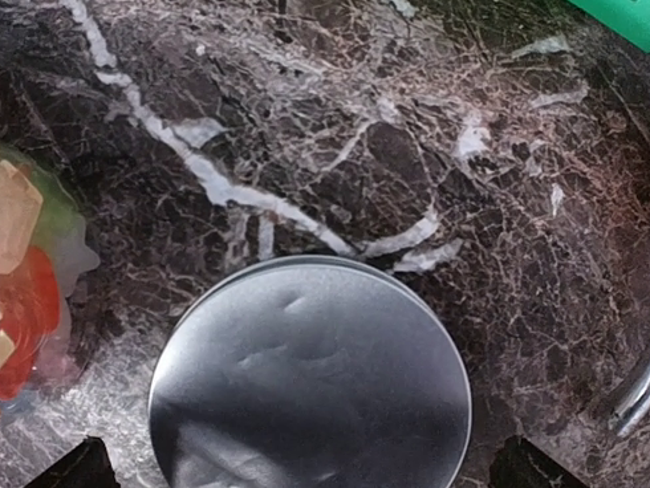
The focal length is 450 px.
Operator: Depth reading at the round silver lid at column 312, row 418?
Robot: 10.5 cm
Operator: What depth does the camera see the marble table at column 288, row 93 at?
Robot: 11.8 cm
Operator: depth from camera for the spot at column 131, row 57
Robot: 11.6 cm
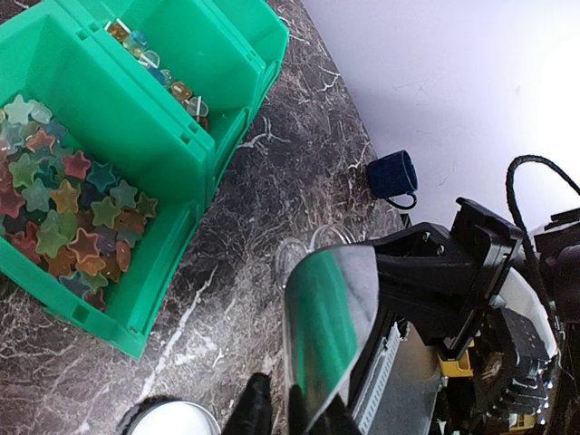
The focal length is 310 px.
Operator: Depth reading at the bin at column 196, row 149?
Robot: 17.8 cm
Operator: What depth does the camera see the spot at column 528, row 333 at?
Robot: 10.5 cm
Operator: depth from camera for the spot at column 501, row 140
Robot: 61.2 cm
